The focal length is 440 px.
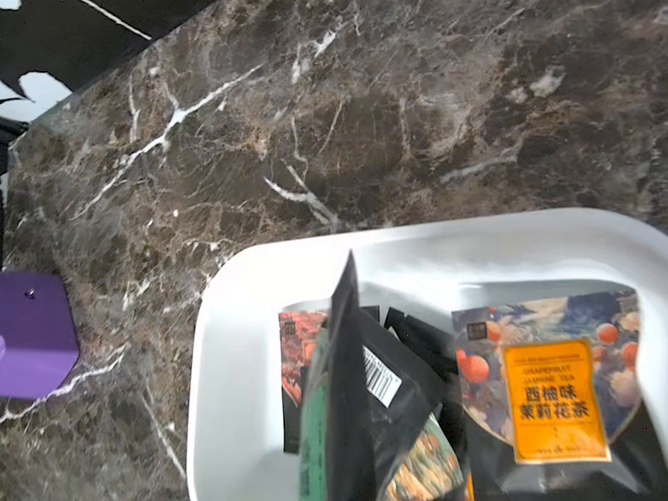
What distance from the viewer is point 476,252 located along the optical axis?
8.08 inches

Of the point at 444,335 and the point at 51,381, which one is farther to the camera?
the point at 51,381

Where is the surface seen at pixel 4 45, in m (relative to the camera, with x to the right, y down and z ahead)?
(-0.356, -0.202, 0.496)

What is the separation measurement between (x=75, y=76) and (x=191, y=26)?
0.208m

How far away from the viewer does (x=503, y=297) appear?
22.7cm

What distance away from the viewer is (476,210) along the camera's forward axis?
0.250 metres

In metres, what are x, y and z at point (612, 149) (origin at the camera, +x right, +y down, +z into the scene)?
(0.133, -0.044, 0.221)

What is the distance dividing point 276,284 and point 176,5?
1.025 ft

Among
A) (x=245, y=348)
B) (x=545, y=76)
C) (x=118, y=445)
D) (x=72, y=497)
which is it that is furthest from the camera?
(x=72, y=497)

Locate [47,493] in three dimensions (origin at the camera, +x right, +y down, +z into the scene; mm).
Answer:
(-303, 240, 436)

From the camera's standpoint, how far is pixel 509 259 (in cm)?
20.7

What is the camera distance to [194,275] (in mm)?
366

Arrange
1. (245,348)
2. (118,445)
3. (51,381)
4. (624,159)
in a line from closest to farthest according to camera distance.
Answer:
1. (624,159)
2. (245,348)
3. (118,445)
4. (51,381)

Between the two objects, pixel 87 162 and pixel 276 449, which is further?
pixel 87 162

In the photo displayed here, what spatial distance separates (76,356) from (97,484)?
0.121m

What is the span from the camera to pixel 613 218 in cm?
15.7

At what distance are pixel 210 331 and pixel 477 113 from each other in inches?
7.57

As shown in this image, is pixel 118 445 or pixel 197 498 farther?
pixel 118 445

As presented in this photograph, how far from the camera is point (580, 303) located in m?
0.204

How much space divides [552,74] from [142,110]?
363 mm

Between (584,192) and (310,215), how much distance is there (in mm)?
165

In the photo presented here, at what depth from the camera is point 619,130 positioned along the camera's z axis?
0.725 ft

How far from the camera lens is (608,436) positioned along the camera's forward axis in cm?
18.4
